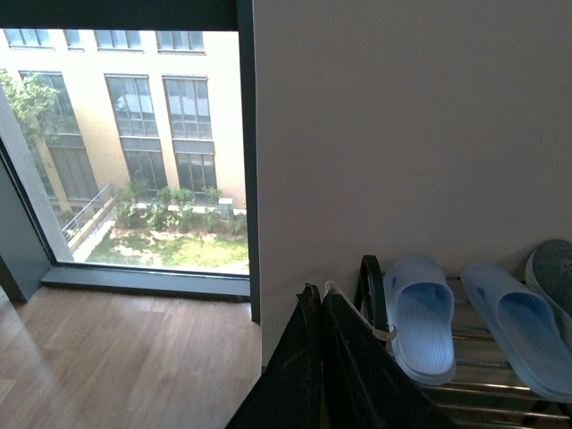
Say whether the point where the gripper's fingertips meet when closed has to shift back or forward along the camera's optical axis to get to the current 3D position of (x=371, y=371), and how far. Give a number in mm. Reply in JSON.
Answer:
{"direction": "back", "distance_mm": 36}

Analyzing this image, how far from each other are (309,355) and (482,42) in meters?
0.522

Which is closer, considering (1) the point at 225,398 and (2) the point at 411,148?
(2) the point at 411,148

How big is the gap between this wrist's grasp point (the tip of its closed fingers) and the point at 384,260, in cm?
57.5

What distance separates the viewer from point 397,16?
1.456 ft

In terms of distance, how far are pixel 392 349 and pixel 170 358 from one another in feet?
2.987

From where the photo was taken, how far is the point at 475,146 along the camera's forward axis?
1.736 ft

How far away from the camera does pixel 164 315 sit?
1359 mm

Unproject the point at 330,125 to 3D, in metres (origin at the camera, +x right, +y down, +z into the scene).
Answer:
(0.066, -0.139, 0.528)

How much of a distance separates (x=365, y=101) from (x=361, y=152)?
0.254 feet

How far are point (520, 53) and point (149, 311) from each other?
1360 mm

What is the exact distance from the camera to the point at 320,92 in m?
0.502

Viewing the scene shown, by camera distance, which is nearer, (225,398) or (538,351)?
(538,351)

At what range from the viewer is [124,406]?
1.034m

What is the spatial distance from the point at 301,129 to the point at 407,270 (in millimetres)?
289

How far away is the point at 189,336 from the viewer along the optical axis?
1.272 metres

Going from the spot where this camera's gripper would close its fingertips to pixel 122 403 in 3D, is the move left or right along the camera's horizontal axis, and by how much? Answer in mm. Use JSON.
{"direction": "left", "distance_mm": 489}

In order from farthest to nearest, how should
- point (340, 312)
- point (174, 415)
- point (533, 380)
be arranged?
point (174, 415) → point (533, 380) → point (340, 312)

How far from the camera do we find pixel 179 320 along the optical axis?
1338 mm

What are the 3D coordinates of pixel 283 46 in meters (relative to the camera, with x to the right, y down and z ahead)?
(-0.003, -0.230, 0.470)

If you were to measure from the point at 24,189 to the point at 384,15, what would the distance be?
4.584 ft

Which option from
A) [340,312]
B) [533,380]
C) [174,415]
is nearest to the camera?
[340,312]

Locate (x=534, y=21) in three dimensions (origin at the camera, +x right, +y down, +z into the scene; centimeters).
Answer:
(30.8, -24.5, 43.7)

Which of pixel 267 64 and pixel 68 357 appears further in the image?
pixel 68 357

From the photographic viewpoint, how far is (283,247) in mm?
655

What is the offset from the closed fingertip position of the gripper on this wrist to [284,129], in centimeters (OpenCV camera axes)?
(-1.0, -15.7, 43.3)

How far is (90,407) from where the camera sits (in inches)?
40.43
